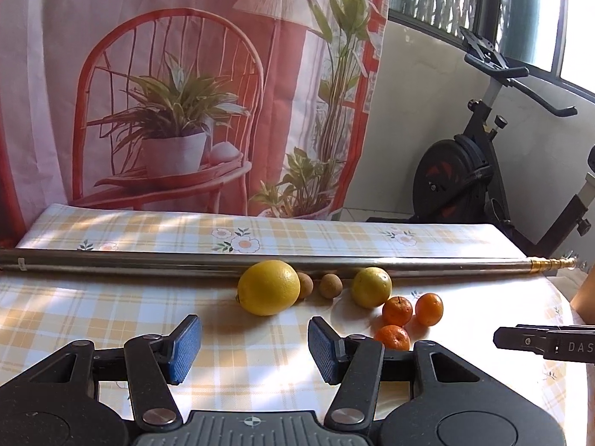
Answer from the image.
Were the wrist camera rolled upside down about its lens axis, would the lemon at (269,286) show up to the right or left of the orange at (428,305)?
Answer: right
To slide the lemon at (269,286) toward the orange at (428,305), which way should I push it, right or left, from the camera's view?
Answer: right
